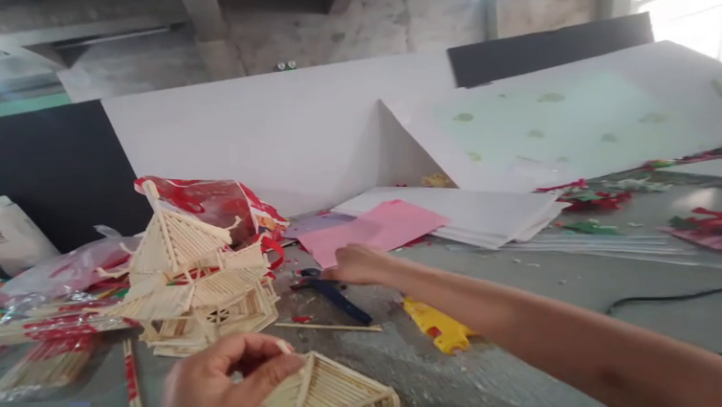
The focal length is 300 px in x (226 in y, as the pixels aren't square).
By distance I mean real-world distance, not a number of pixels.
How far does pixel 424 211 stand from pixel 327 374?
500mm

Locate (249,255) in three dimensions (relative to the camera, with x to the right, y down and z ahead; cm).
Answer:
(-17.3, 10.7, 44.3)

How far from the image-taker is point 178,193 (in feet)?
2.024

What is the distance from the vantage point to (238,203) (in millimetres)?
680

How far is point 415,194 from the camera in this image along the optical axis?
2.902 feet

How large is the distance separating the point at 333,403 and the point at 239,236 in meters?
0.535

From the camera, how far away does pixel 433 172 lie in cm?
105.7

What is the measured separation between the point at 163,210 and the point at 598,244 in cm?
65.9

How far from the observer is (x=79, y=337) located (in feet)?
1.242

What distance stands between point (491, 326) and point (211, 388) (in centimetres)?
22.4

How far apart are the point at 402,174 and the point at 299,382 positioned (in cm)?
91.1

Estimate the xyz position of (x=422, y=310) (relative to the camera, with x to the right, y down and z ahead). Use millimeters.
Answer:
(73, 174, 381)

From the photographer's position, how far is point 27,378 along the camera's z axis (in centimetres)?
29.7

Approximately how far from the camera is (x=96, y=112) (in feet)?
2.465

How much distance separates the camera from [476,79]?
112.5cm

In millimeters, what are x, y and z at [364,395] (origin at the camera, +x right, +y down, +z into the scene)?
(3, 239, 276)

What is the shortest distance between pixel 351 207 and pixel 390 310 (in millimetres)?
524

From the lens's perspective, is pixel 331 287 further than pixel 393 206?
No

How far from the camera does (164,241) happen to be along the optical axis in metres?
0.330
